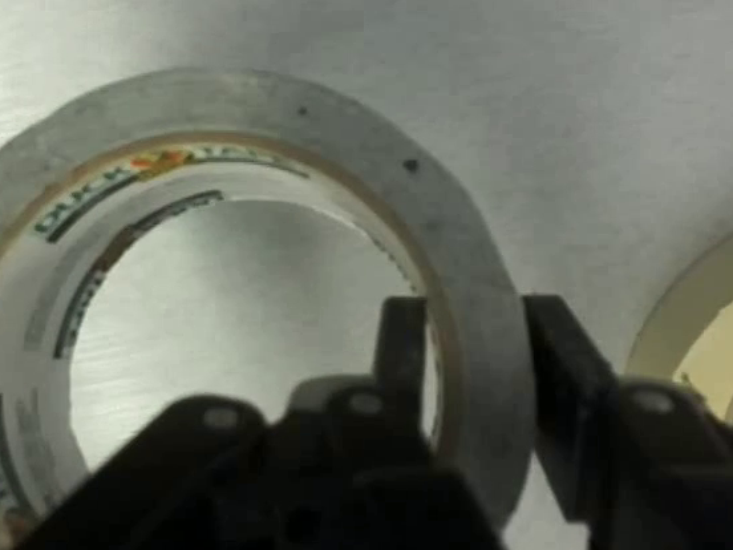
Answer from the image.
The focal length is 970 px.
- distance between the spot at <489, 324> and the tabletop at <691, 20>: 14 cm.
- closer: the grey tape at <199, 104> or the tabletop at <691, 20>: The grey tape.
- the spot at <672, 108> depth (from camera): 25 cm.
- camera-to-spot at <489, 324> distance: 14 cm.
- the spot at <465, 183> depth (from camera): 26 cm.
